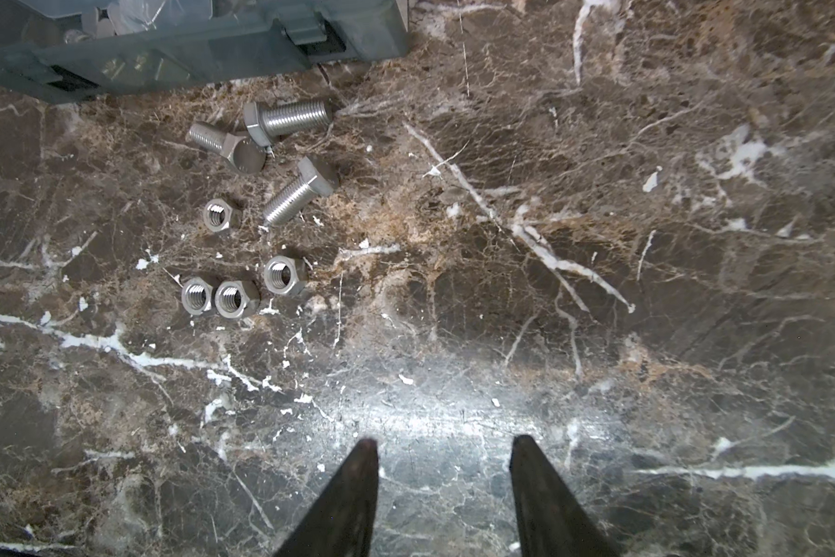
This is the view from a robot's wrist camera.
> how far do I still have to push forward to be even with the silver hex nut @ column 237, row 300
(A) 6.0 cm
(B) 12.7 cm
B
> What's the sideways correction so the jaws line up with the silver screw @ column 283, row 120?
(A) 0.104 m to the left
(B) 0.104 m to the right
A
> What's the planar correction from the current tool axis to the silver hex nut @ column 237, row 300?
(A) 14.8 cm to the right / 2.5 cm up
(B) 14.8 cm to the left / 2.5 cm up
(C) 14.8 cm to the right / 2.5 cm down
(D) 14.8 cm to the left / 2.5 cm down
D
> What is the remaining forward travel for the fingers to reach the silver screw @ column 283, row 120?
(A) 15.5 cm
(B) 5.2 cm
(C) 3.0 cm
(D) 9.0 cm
A
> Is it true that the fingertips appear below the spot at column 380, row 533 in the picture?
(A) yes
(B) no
B
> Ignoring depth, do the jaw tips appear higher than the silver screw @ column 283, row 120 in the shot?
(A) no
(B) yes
A
